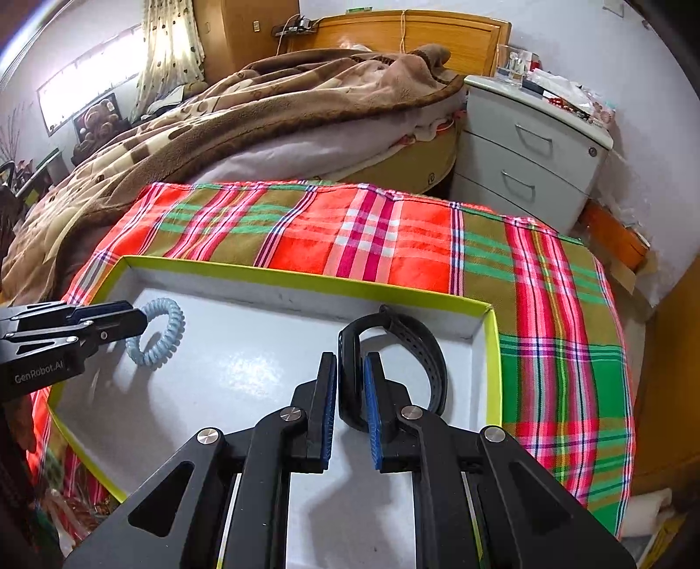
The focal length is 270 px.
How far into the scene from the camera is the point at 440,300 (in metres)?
0.133

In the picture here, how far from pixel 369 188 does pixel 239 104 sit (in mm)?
789

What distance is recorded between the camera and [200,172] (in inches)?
14.42

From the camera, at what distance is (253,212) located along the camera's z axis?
0.734 ft

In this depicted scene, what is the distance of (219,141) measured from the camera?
0.379 meters

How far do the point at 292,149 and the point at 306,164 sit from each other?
3.8 cm

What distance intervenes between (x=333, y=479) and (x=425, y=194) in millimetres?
746

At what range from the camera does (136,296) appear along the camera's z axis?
0.182 meters

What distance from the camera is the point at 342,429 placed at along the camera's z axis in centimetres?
12.2

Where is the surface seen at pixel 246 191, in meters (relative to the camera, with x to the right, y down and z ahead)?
(-0.108, -0.108, 0.255)

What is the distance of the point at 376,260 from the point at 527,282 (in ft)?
0.379

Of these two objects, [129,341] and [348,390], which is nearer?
[348,390]

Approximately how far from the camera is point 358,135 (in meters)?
0.453

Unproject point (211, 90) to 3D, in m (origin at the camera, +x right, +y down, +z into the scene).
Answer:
(-0.582, -0.867, 0.793)

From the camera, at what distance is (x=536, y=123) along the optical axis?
417 mm

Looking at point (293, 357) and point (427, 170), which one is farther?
point (427, 170)

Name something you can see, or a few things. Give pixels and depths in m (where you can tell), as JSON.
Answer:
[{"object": "black perforated wristband", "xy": [420, 350], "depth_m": 0.138}, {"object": "pale blue coil bracelet", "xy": [173, 326]}, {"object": "grey two-drawer nightstand", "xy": [530, 162], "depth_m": 0.499}]

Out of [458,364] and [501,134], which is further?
[501,134]
